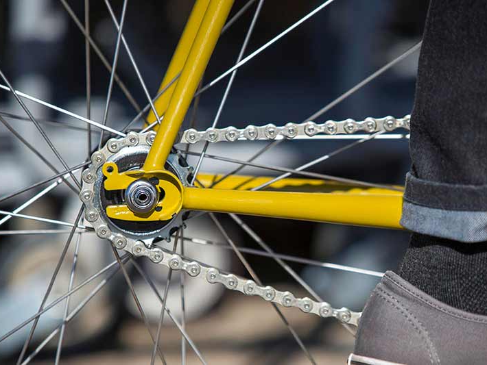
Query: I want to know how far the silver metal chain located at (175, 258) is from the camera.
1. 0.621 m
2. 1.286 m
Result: 1
